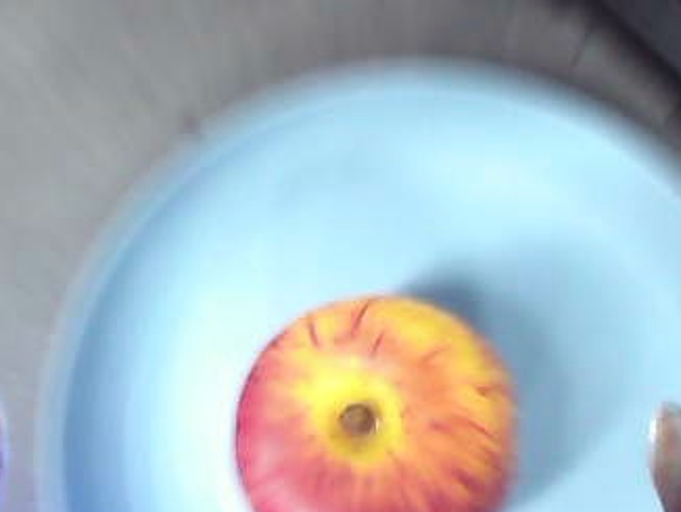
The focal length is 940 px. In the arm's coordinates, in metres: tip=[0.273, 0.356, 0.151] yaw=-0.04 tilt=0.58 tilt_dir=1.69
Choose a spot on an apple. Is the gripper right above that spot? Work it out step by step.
Apple: at (374, 429)
Where the gripper would land: (364, 432)
Gap right in the image ≈ 0.002 m
Gap up in the image ≈ 0.001 m
Image right, in the arm's axes = (cos(yaw), sin(yaw)) = (cos(-0.04), sin(-0.04)) = (0.999, -0.040)
Image up, in the arm's axes = (-sin(yaw), cos(yaw)) = (0.040, 0.999)
Move = gap right · image right + gap up · image up = 0.002 · (0.999, -0.040) + 0.001 · (0.040, 0.999) = (0.002, 0.001) m
Target = tip + move = (0.273, 0.356) + (0.002, 0.001) = (0.275, 0.357) m
Distance to move = √(0.002² + 0.001²) = 0.002 m
Lined up (within 0.02 m)? 0.002 < 0.02, so yes
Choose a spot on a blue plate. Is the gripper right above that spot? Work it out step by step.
Blue plate: at (477, 189)
Where the gripper would land: (364, 432)
Gap right in the image ≈ 0.029 m
Gap up in the image ≈ 0.070 m
Image right, in the arm's axes = (cos(yaw), sin(yaw)) = (cos(-0.04), sin(-0.04)) = (0.999, -0.040)
Image up, in the arm's axes = (-sin(yaw), cos(yaw)) = (0.040, 0.999)
Move = gap right · image right + gap up · image up = 0.029 · (0.999, -0.040) + 0.070 · (0.040, 0.999) = (0.032, 0.069) m
Target = tip + move = (0.273, 0.356) + (0.032, 0.069) = (0.305, 0.425) m
Distance to move = √(0.032² + 0.069²) = 0.076 m
Lined up (within 0.02 m)? 0.076 ≥ 0.02, so no
